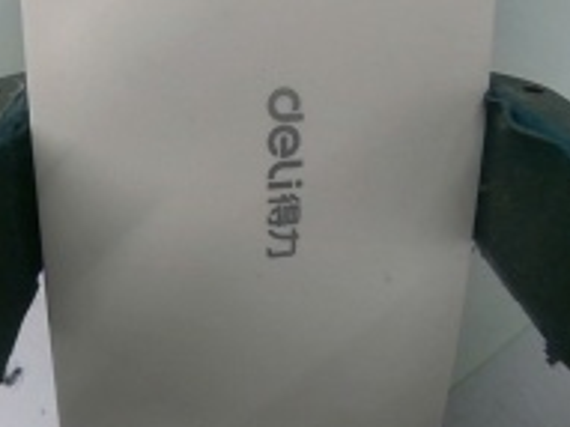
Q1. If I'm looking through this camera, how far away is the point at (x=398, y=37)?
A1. 8.9 centimeters.

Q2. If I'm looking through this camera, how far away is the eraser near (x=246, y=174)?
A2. 9.1 centimeters.

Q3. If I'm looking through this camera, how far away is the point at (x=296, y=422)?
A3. 10.9 centimeters.

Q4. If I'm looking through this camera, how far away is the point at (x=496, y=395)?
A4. 14.3 centimeters.

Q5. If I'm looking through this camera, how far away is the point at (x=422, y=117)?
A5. 9.3 centimeters.

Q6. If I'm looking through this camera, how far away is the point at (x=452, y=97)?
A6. 9.3 centimeters.

